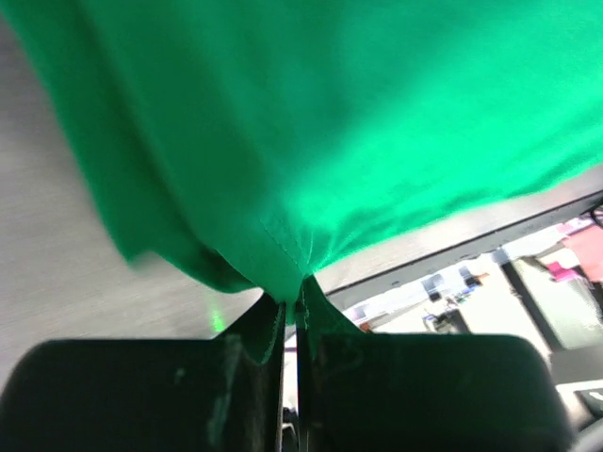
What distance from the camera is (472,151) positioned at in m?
0.130

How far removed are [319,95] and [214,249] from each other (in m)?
0.057

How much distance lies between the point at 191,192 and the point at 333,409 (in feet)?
0.213

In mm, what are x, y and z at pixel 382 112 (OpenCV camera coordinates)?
(19, -28, 88)

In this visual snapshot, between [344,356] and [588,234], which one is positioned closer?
[344,356]

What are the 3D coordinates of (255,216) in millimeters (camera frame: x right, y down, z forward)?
(-13, -3, 107)

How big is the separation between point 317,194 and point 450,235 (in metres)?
0.215

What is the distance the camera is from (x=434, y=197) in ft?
0.522

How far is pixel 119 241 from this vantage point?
0.093m

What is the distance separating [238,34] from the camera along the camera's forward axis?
0.181 feet

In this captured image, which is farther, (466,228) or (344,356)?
(466,228)

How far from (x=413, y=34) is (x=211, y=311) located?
17.5 centimetres

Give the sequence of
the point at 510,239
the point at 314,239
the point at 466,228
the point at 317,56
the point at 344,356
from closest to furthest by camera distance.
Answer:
the point at 344,356
the point at 317,56
the point at 314,239
the point at 466,228
the point at 510,239

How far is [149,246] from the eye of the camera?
0.329ft

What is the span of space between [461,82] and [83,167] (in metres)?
0.084

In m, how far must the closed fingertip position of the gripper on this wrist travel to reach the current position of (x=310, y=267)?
0.009

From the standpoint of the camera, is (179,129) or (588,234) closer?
(179,129)

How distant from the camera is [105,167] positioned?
6.8cm

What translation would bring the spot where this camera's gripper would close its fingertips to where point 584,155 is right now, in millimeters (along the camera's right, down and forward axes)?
(144, -54, 33)

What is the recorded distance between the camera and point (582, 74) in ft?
0.348

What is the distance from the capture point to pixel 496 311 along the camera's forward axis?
15.625 ft

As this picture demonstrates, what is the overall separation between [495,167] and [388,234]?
0.054 m

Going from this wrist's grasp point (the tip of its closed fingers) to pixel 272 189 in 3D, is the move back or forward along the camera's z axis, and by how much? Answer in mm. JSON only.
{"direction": "back", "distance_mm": 49}

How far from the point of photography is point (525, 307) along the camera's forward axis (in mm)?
4752

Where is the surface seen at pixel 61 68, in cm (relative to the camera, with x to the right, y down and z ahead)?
(-3.2, -2.1, 4.8)

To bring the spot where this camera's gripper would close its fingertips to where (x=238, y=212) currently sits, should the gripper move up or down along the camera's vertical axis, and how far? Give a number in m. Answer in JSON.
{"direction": "up", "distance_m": 0.023}

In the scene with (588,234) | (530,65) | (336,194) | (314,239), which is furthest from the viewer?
(588,234)
